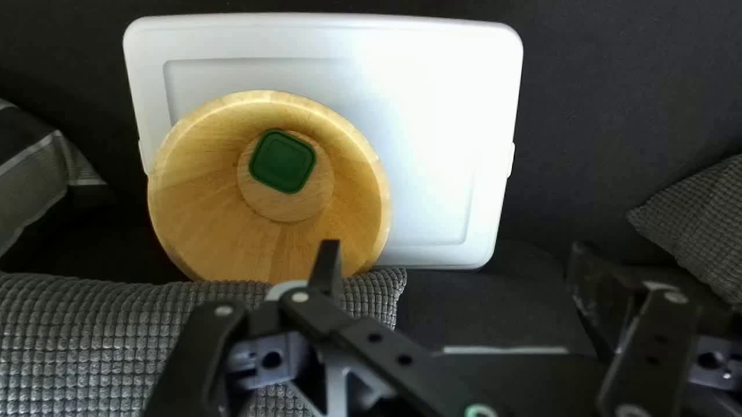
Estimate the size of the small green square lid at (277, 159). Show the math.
True span ≈ 9.0 cm
Opposite edges: (255, 150), (309, 174)
Span in the image = sqrt((309 - 255)^2 + (174 - 150)^2) = 59 px
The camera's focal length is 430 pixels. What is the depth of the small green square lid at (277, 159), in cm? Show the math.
Depth = focal length * true span / span in the image = 430 * 9.0 / 59 = 65.6 cm
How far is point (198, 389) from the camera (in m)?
0.08
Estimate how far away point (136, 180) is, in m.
0.83
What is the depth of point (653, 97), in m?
0.80
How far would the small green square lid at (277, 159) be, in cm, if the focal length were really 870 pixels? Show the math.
Depth = focal length * true span / span in the image = 870 * 9.0 / 59 = 132.7 cm
